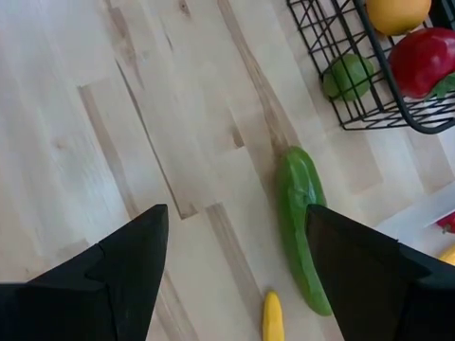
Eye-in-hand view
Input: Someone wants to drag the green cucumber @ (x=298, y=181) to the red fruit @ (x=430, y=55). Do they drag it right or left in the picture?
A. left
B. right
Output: B
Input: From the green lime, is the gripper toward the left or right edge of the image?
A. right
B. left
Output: B
